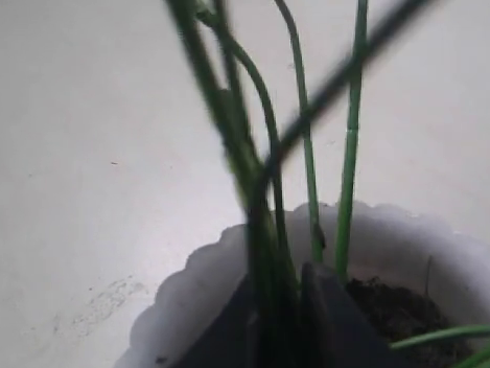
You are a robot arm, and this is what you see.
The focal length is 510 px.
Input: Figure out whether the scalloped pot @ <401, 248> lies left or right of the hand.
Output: Right
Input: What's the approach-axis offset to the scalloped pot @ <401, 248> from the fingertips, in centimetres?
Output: Approx. 3.2cm
